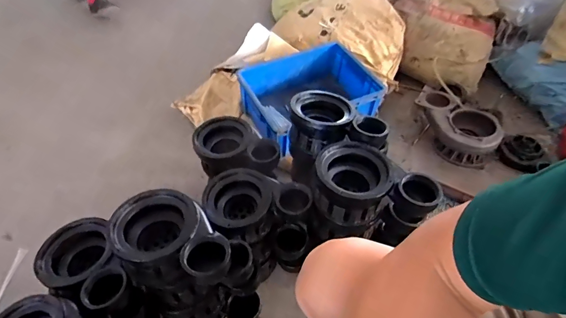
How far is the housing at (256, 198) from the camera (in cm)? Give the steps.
Edge pixels: (202, 205), (309, 189)
Real size ≈ 23.2 cm
Size in pixels = √((309 − 202)² + (205 − 189)²) = 108 px
Focal length ≈ 360 px
Distance from the camera = focal length × real size / size in pixels = 360 × 23.2 / 108 = 77.3 cm
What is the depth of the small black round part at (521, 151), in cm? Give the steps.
Edge pixels: (499, 145), (551, 162)
Real size ≈ 18.2 cm
Size in pixels = √((551 − 499)² + (162 − 145)²) = 55 px
Distance from the camera = focal length × real size / size in pixels = 360 × 18.2 / 55 = 119.1 cm
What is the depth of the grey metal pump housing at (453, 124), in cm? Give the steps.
Edge pixels: (415, 99), (502, 140)
Real size ≈ 32.5 cm
Size in pixels = √((502 − 415)² + (140 − 99)²) = 96 px
Distance from the camera = focal length × real size / size in pixels = 360 × 32.5 / 96 = 121.9 cm
